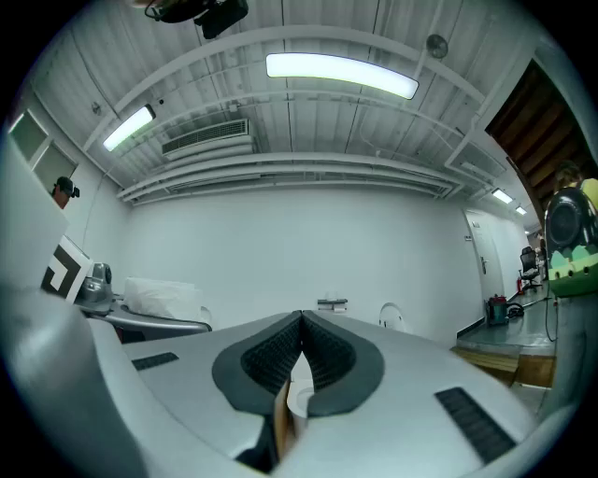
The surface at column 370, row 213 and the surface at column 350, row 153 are 81.3 centimetres apart.
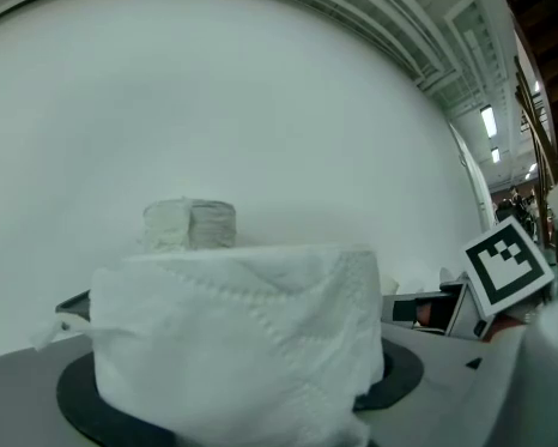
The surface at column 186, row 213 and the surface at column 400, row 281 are 53.3 centimetres apart.
